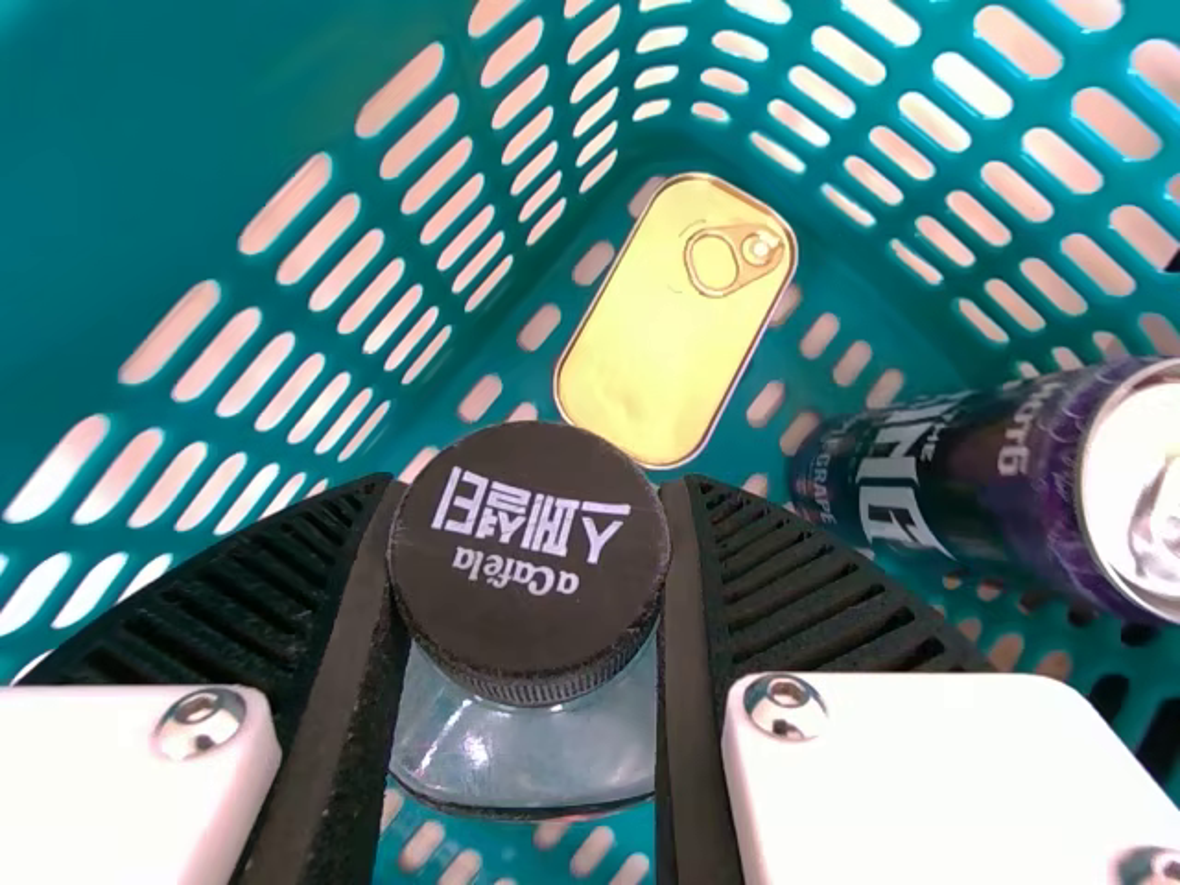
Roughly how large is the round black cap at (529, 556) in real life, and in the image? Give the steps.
Actual size ~ 4.1 cm
Endpoints: (529, 423), (529, 705)
Size in the image = 705 - 423 = 282 px
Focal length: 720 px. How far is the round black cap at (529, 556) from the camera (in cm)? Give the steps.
Distance from the camera = focal length * actual size / size in the image = 720 * 4.1 / 282 = 10.5 cm
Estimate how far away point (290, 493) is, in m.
0.229
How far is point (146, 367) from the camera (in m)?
0.139
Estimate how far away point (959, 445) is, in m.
0.180
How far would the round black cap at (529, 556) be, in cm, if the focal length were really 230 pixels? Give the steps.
Distance from the camera = focal length * actual size / size in the image = 230 * 4.1 / 282 = 3.3 cm
